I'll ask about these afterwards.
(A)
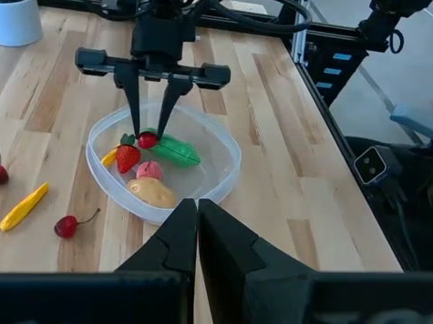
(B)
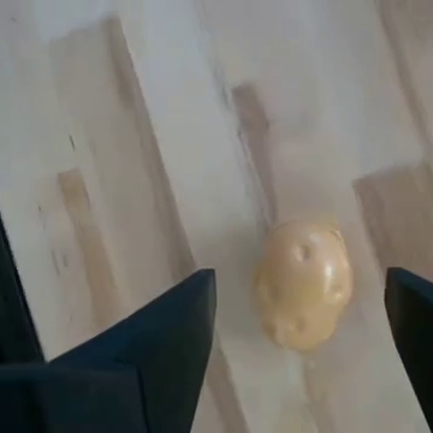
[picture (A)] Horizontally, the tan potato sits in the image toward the left.
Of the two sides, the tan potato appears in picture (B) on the right.
